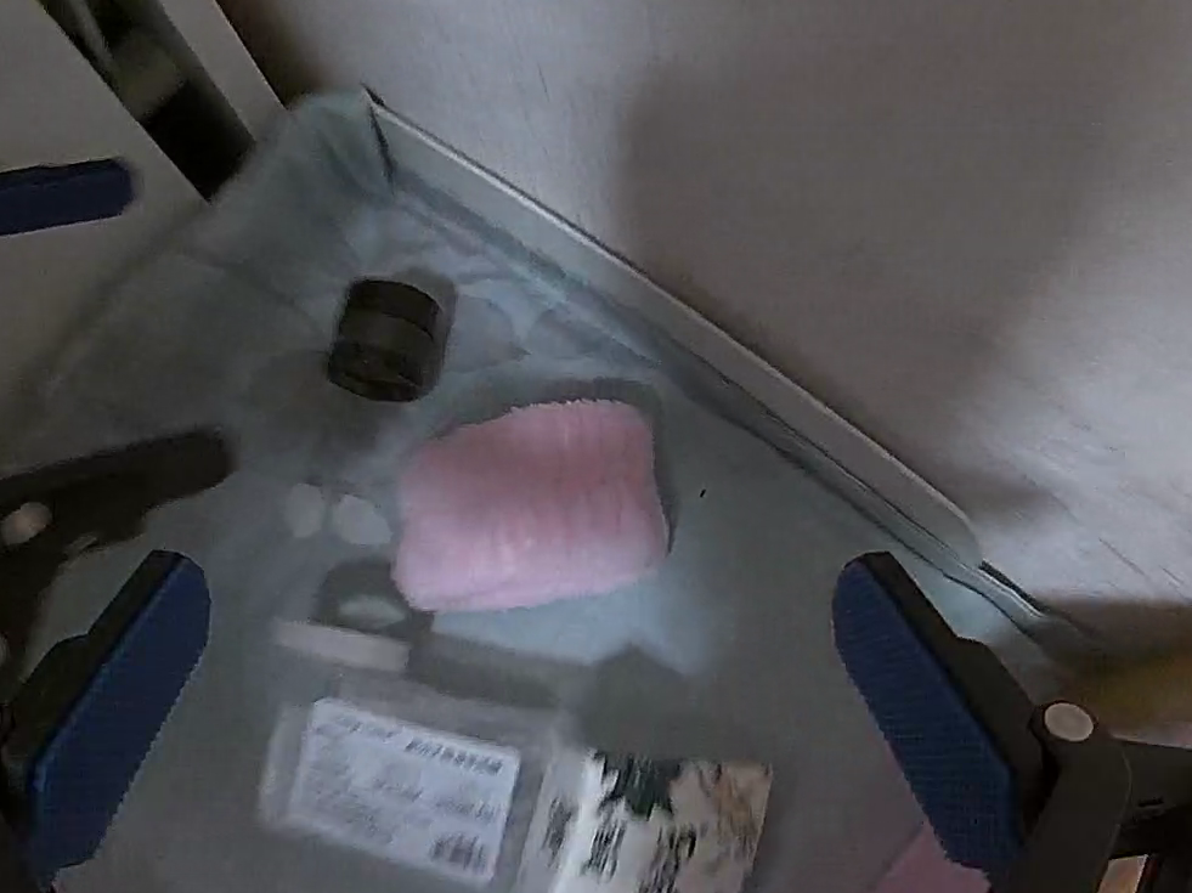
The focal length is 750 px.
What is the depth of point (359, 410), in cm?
22.6
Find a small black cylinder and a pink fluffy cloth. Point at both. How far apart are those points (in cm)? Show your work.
Small black cylinder: pixel (385, 340), depth ≈ 21.2 cm
Pink fluffy cloth: pixel (535, 504), depth ≈ 17.2 cm
Gap across the image ≈ 5.7 cm
Depth gap = 21.2 - 17.2 = 4.0 cm
Total distance = √(gap across the image² + depth gap²) = √(5.7² + 4.0²) = 7.0 cm
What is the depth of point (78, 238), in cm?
23.5
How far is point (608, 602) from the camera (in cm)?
18.6
